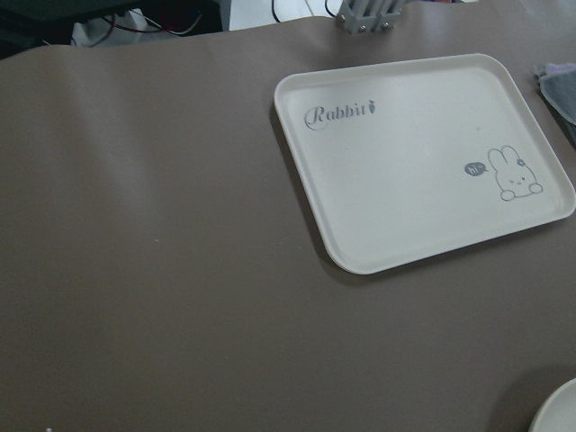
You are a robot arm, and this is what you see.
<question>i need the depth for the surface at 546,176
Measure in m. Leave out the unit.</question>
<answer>0.479</answer>
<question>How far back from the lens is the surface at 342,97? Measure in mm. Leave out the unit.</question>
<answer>458</answer>
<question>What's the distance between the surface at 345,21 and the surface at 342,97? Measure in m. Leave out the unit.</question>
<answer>0.103</answer>
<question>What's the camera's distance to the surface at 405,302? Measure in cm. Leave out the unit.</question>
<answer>38.8</answer>
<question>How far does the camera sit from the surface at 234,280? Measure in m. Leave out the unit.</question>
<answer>0.362</answer>
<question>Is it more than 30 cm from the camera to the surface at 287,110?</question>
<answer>yes</answer>
